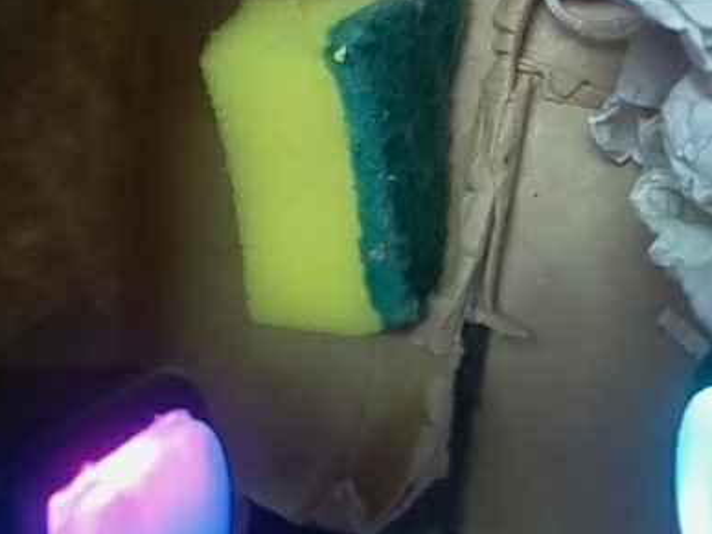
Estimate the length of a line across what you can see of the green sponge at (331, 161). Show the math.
Actual size ≈ 3.6 cm
Opposite edges: (231, 173), (447, 149)
Size in pixels = √((447 - 231)² + (173 - 149)²) = 217 px
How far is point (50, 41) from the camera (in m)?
0.12
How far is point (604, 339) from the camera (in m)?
0.11
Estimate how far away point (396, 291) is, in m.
0.09
